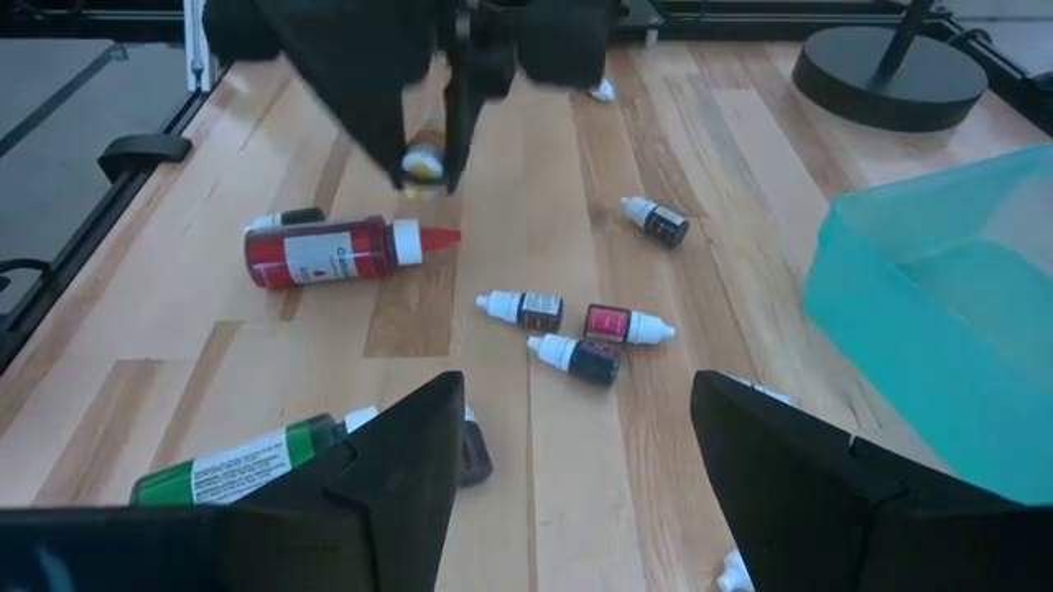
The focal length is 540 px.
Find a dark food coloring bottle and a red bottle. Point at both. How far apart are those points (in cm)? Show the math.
Dark food coloring bottle: pixel (655, 219), depth: about 34.6 cm
Red bottle: pixel (301, 254), depth: about 30.0 cm
Offset in the image plane: about 21.1 cm
Depth offset = 34.6 - 30.0 = 4.6 cm
Straight-line distance = sqrt(offset in the image plane^2 + depth offset^2) = sqrt(21.1^2 + 4.6^2) = 21.6 cm
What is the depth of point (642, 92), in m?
0.49
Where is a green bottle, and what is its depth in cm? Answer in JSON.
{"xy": [218, 477], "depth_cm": 20.8}
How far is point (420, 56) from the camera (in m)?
0.20
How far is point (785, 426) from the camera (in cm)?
7.7
